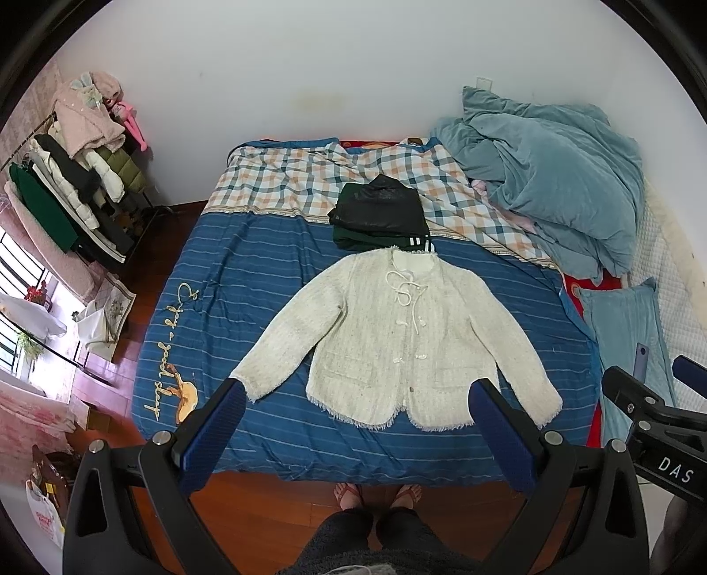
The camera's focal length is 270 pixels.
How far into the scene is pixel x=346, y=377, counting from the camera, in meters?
0.632 m
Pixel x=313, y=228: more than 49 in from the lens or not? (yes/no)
no
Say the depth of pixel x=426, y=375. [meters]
0.628 m
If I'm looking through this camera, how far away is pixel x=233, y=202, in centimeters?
97.6 cm
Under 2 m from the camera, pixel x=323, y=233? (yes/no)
yes
